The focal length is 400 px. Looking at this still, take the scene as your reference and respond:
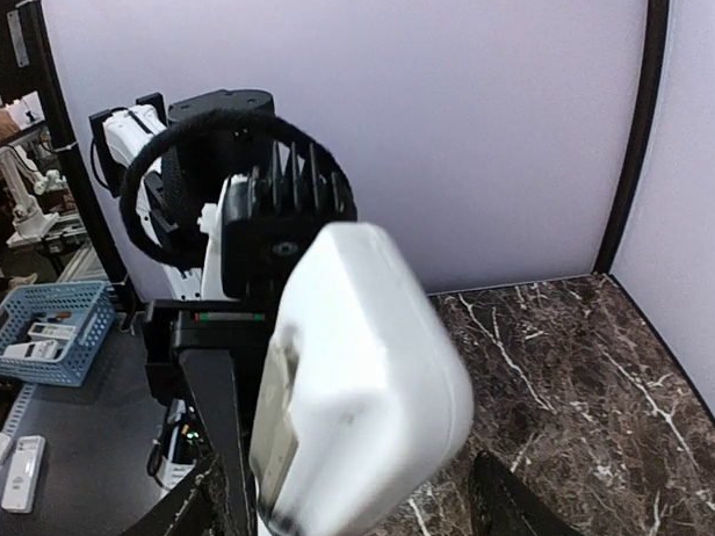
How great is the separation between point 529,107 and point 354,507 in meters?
0.664

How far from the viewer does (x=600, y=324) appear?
0.629 m

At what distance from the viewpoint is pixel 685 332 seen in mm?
540

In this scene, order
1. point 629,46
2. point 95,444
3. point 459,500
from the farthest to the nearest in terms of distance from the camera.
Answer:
point 629,46 > point 95,444 > point 459,500

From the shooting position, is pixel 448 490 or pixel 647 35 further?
pixel 647 35

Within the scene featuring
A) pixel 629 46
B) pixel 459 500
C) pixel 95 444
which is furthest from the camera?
pixel 629 46

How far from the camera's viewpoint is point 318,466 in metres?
0.062

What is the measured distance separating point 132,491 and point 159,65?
602 millimetres

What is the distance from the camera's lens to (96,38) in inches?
16.99

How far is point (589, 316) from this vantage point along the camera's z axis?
2.127ft

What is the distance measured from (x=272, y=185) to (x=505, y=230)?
0.686 metres

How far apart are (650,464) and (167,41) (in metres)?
0.907

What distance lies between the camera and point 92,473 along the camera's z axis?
0.433m

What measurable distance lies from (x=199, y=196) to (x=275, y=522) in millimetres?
157

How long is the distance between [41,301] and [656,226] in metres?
1.279

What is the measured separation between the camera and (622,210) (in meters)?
0.684

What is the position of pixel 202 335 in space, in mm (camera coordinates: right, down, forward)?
(-60, 26, 145)

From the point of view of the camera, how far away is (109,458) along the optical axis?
456 millimetres

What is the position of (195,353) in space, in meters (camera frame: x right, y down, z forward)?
(-0.061, 0.032, 0.140)

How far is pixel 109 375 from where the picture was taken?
0.583 metres

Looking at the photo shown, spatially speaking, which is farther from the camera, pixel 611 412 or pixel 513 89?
pixel 513 89

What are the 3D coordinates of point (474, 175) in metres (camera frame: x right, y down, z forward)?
(0.197, -0.156, 0.641)
